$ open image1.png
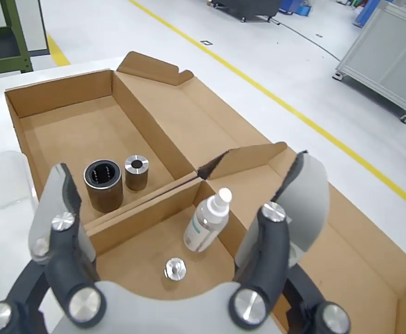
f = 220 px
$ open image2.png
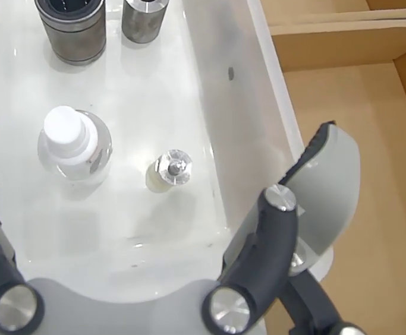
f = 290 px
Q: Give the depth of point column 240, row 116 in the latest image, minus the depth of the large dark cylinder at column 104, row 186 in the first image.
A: -6.6 cm
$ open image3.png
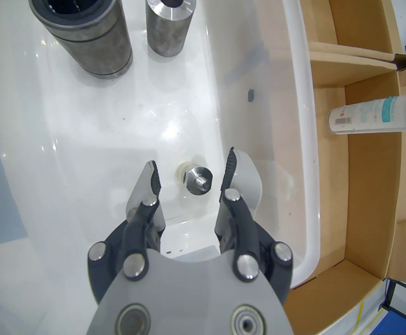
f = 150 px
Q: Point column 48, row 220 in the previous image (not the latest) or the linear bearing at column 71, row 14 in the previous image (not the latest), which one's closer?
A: the linear bearing at column 71, row 14 in the previous image (not the latest)
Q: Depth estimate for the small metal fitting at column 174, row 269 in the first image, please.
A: 29.2 cm
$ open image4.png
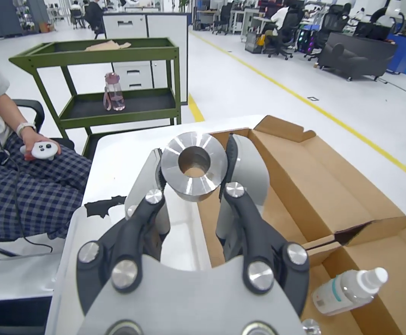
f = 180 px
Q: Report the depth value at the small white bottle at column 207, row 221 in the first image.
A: 26.2 cm
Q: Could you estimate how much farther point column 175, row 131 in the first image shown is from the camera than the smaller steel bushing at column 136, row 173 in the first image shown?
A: 5.7 cm
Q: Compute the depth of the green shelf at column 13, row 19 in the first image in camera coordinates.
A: 67.4 cm
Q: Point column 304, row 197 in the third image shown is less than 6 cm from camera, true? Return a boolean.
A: false
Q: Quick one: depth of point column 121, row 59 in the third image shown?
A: 12.8 cm
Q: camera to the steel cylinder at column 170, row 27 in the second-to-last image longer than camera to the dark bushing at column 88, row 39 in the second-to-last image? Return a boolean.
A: true
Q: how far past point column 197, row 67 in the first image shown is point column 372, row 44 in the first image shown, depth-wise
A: 39.9 cm
